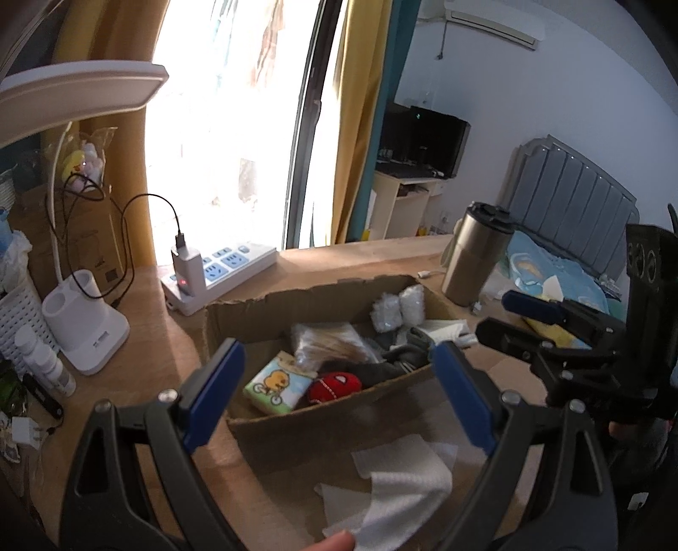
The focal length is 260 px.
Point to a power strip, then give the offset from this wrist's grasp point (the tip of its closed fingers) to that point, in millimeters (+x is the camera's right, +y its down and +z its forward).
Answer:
(220,271), offset (-165, -39, 215)

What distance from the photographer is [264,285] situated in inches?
15.15

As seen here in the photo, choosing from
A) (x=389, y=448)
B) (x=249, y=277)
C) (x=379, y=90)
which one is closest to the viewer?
(x=389, y=448)

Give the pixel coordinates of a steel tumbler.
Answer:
(474,254)

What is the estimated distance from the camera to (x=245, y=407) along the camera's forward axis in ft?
0.725

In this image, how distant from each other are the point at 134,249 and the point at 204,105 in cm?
80.3

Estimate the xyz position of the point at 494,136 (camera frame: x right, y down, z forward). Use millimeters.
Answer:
(1228, -1070, 1536)

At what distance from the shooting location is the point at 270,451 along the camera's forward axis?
19.2cm

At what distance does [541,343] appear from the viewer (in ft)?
0.366

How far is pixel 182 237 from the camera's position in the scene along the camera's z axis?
276 mm

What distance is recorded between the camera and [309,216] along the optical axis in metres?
1.358

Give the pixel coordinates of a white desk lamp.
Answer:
(84, 322)

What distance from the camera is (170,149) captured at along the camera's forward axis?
82.6cm

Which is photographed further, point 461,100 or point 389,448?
point 461,100

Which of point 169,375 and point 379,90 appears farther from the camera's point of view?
point 379,90

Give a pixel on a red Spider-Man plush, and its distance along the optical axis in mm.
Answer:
[334,386], 221 mm

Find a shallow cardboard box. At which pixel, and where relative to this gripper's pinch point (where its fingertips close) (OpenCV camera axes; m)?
(322,296), offset (-0.016, -0.009, 0.164)

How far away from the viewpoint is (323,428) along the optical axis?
8.68 inches

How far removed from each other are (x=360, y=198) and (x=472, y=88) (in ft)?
4.817

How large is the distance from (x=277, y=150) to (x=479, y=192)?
5.231ft

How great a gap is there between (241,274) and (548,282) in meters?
0.529

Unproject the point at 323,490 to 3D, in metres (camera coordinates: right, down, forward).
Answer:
(-0.011, 0.187, 0.168)
